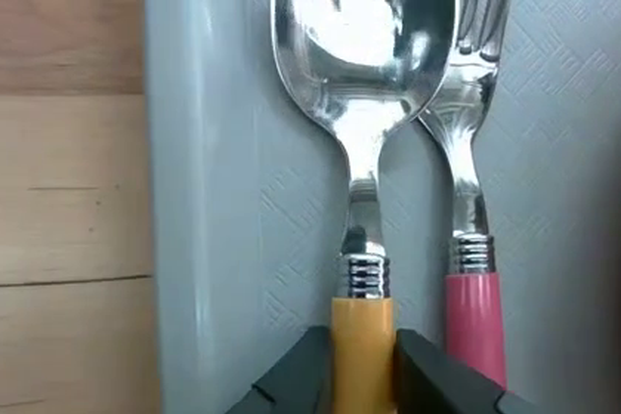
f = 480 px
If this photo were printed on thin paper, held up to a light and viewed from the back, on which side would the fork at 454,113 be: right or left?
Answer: left
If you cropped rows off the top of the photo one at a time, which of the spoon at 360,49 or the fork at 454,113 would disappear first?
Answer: the spoon
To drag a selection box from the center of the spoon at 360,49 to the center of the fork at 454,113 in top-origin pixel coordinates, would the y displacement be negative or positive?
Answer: positive
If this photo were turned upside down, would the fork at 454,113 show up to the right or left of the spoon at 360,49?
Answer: left
